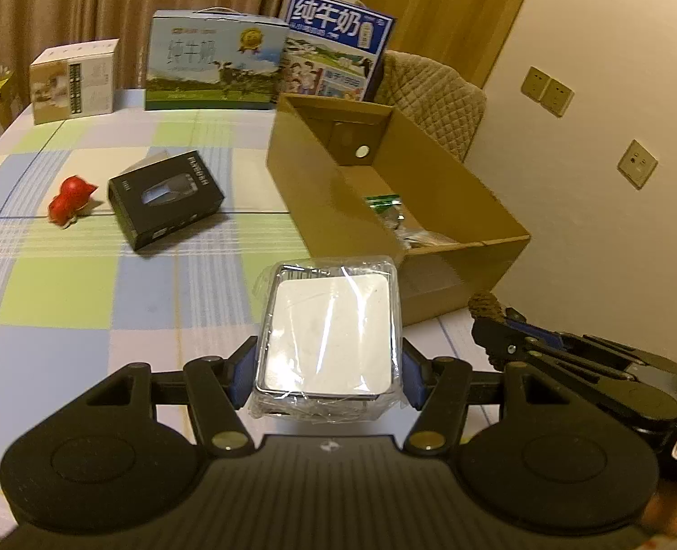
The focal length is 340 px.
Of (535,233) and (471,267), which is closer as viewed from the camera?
(471,267)

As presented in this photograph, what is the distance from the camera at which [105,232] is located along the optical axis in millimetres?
335

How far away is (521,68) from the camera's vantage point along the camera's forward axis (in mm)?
750

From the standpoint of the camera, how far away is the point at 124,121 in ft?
1.623

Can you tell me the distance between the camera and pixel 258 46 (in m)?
0.538

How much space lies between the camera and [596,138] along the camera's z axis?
1.973 ft

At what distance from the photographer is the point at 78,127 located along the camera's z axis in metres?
0.445

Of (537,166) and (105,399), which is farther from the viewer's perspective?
(537,166)

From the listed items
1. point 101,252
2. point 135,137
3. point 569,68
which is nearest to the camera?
point 101,252

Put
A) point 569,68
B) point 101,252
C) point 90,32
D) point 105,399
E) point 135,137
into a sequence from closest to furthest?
point 105,399, point 101,252, point 135,137, point 569,68, point 90,32

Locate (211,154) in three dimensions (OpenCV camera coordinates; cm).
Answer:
(-20.7, -19.5, 49.9)

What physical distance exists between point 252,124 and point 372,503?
2.199 ft

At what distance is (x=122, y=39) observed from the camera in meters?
0.981

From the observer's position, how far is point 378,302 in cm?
14.4

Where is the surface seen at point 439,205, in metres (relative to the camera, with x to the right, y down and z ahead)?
(0.152, -0.103, 0.486)

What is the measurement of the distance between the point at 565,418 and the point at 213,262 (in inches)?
14.25

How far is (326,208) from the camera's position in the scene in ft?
1.167

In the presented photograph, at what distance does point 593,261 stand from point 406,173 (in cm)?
55.4

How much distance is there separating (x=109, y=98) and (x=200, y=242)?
0.424 meters

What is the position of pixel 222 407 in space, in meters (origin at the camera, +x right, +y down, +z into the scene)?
(-0.027, 0.032, 0.072)

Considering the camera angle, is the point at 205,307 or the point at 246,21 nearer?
the point at 205,307

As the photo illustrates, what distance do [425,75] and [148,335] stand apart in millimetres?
866

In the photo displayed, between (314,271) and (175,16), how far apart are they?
600 millimetres
